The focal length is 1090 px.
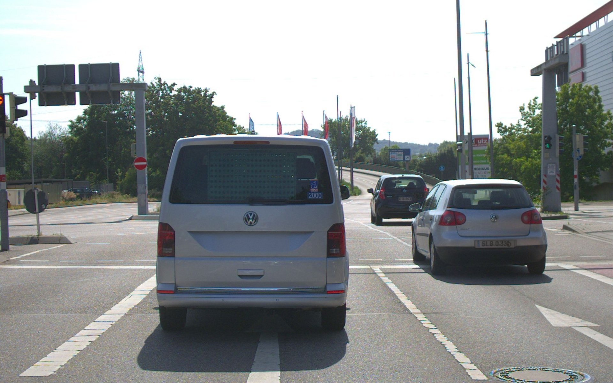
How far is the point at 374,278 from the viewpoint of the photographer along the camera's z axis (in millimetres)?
16255

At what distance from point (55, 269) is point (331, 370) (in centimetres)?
999

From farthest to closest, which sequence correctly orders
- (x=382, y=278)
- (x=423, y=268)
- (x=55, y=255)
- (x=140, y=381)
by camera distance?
(x=55, y=255) → (x=423, y=268) → (x=382, y=278) → (x=140, y=381)

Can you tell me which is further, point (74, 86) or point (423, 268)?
point (74, 86)

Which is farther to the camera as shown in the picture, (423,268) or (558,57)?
(558,57)

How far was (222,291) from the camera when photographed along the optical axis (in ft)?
32.1

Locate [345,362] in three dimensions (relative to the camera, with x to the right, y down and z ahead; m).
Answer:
(0.34, 1.44, 9.07)

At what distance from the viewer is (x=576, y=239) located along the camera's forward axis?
946 inches

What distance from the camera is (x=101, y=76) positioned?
4859 centimetres

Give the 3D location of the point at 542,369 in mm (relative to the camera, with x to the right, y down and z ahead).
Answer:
(1922, 1458, 8843)

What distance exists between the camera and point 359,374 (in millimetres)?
8577

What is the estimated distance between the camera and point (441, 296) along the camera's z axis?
1401 centimetres

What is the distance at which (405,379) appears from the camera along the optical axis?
831 cm

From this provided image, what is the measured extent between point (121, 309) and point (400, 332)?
11.7 ft

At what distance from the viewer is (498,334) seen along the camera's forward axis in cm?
1071

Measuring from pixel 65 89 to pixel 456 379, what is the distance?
4178cm

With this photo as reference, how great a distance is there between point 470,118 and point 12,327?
39893 millimetres

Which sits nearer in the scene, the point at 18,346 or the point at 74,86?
the point at 18,346

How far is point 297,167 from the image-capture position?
9922mm

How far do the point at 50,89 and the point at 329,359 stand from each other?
4080 centimetres

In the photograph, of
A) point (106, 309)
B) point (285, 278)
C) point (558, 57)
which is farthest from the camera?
point (558, 57)

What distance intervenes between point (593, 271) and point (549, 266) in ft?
4.86

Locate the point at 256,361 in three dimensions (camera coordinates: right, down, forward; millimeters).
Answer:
(-402, 1438, 9126)
